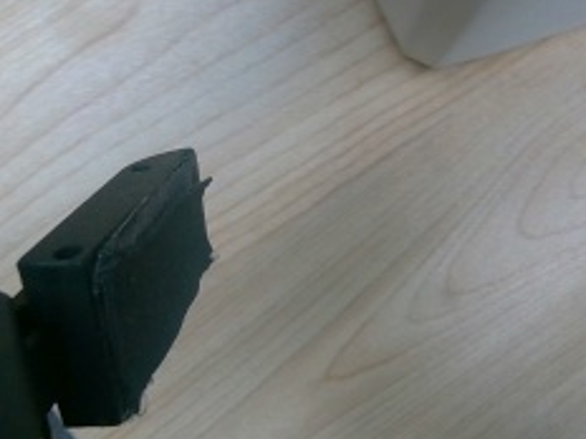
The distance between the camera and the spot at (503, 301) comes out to 7 inches.
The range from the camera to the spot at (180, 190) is 4 inches.
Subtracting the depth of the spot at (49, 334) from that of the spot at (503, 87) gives 4 inches.
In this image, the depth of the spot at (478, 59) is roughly 7 inches.
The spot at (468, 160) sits 7 inches from the camera.
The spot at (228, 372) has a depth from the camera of 7 inches.
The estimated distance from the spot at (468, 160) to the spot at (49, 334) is 5 inches.
